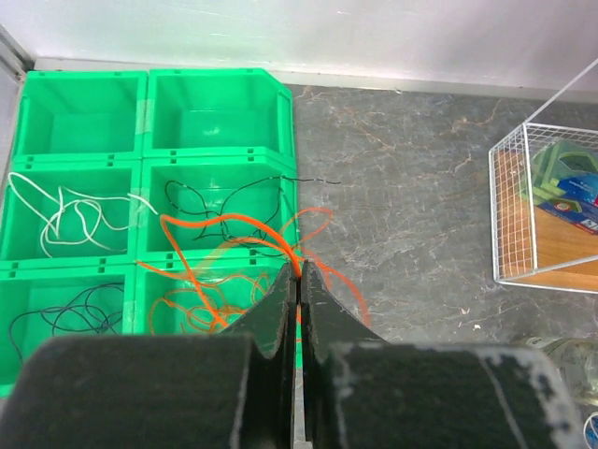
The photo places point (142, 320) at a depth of 37 centimetres.
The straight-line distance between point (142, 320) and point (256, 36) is 39 centimetres.
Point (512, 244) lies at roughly 50 centimetres from the camera.
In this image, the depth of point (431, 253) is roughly 50 centimetres.
